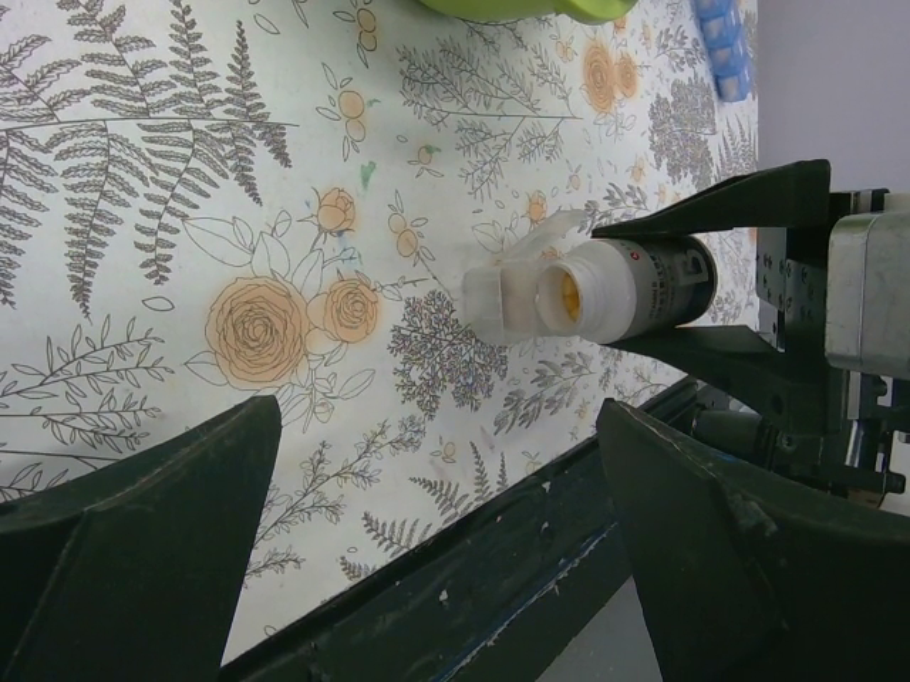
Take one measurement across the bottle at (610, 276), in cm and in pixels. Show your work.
True size ~ 12.5 cm
Opposite edges: (463, 279), (715, 275)
Size in the image = sqrt((715 - 463)**2 + (279 - 275)**2) = 252 px
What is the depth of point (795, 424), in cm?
20.2
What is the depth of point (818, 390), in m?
0.198
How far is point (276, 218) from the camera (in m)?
0.201
